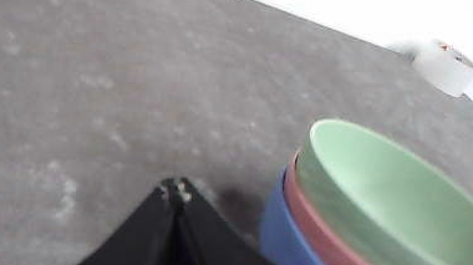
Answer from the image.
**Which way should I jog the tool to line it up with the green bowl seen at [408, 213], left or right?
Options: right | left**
right

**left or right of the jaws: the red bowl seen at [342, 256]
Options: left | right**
right

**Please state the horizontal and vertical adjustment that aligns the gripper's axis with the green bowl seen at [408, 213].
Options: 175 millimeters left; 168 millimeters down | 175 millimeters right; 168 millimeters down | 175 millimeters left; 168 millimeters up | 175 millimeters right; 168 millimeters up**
175 millimeters right; 168 millimeters down

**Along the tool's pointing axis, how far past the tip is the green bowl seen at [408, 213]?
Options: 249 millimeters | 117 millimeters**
249 millimeters

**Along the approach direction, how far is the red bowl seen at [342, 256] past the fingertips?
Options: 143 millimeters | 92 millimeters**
143 millimeters

